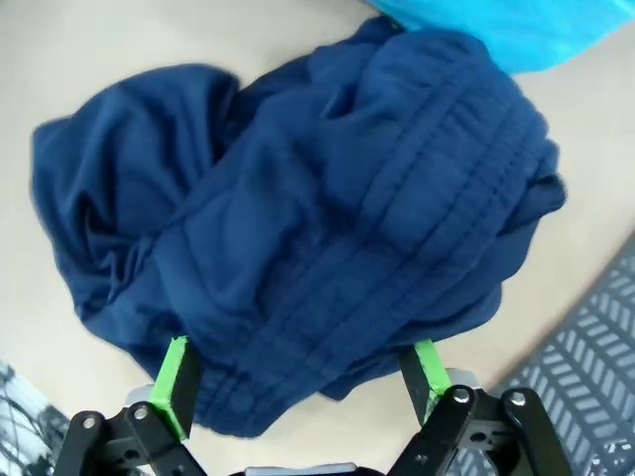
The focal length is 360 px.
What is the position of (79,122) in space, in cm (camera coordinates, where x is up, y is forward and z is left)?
(5.7, 13.2, 10.7)

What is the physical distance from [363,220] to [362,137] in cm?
2.3

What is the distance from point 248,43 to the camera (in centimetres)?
16.5

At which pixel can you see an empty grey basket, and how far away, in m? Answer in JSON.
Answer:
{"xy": [595, 338], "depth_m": 0.173}

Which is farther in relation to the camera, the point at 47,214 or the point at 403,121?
the point at 47,214

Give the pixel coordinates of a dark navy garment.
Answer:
(317, 228)

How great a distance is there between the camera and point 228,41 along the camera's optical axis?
0.540 ft

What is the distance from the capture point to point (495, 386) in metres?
0.227

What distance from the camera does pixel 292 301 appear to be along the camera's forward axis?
0.110m

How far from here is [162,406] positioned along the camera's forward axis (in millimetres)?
94

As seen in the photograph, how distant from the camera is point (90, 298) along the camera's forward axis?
15.2 cm

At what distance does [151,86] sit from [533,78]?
19.7 centimetres

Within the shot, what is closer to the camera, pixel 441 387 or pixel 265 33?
pixel 441 387

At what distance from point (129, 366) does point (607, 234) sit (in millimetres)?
354

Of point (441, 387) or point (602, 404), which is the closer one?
point (441, 387)

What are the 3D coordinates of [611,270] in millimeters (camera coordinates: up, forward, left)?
(-15, 191, -204)

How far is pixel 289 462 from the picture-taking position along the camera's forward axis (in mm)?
260

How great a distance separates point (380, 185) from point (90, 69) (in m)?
0.193

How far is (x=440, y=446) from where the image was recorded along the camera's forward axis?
0.075 meters
